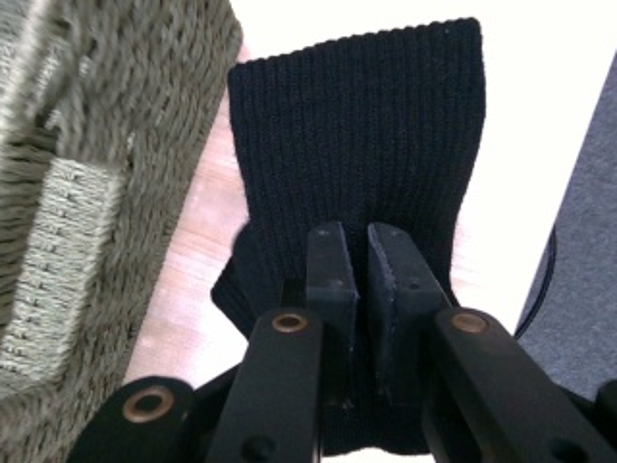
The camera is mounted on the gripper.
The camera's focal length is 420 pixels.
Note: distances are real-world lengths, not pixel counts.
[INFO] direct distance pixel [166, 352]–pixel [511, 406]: 20.3 cm
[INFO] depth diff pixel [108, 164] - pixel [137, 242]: -3.9 cm
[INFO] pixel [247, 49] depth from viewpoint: 21.5 cm
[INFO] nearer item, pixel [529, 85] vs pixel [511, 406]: Pixel [511, 406]
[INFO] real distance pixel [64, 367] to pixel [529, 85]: 23.9 cm
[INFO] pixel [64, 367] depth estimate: 15.8 cm
